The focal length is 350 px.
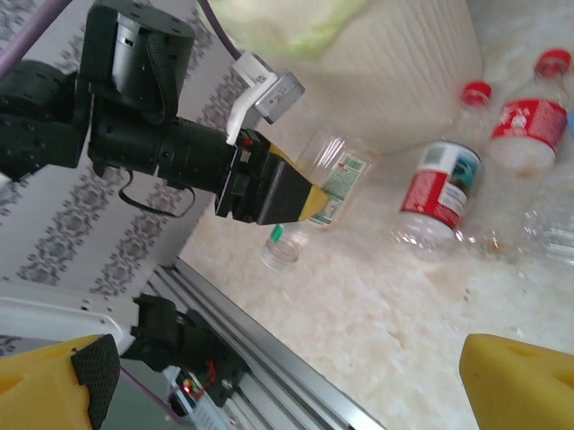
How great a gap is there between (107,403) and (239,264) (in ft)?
1.769

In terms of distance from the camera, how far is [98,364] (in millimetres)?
85

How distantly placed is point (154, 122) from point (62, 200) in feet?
1.704

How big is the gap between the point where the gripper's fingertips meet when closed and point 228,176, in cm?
20.9

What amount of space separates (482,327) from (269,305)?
29.2 cm

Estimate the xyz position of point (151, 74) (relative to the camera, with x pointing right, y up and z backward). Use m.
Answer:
(-0.096, 0.102, -0.247)

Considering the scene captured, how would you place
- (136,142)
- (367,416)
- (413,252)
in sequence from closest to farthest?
(136,142) → (367,416) → (413,252)

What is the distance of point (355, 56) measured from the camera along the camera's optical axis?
366mm

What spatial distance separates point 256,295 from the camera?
56.2 cm

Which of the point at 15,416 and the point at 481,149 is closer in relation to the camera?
the point at 15,416

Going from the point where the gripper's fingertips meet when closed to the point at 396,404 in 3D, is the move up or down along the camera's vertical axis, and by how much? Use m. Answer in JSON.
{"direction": "down", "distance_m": 0.153}

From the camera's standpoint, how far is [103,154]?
0.911 feet

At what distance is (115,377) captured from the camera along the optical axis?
94mm

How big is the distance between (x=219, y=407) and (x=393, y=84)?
19.01 inches

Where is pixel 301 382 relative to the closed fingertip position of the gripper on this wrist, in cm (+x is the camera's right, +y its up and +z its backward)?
(1.8, -17.1, -34.8)

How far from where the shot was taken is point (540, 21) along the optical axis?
0.454m

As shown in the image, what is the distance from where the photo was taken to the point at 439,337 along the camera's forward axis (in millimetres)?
358

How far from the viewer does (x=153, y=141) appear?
0.916 feet

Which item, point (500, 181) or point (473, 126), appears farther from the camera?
point (473, 126)

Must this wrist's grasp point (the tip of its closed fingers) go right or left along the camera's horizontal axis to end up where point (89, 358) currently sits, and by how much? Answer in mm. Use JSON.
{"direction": "left", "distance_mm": 47}

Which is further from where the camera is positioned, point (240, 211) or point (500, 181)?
point (500, 181)

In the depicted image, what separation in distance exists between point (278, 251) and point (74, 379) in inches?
12.22

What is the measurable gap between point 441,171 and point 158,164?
284 mm

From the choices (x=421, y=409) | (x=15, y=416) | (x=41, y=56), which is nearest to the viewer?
(x=15, y=416)

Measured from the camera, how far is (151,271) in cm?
81.8

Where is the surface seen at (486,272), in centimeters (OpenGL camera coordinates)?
(20.4, -5.5, -35.8)

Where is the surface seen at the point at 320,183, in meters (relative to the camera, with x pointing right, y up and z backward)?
(0.031, 0.033, -0.328)
